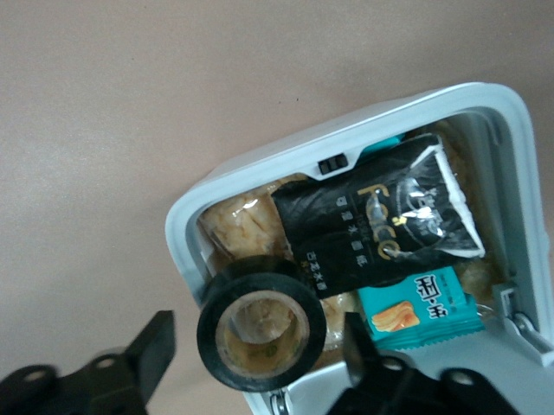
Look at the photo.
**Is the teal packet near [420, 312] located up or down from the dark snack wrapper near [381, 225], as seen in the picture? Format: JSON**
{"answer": "down"}

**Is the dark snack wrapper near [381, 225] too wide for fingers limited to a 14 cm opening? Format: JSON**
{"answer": false}

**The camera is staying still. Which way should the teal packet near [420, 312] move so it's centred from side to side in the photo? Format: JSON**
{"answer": "left"}

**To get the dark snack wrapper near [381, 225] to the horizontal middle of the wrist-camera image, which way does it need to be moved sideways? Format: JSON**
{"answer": "left"}

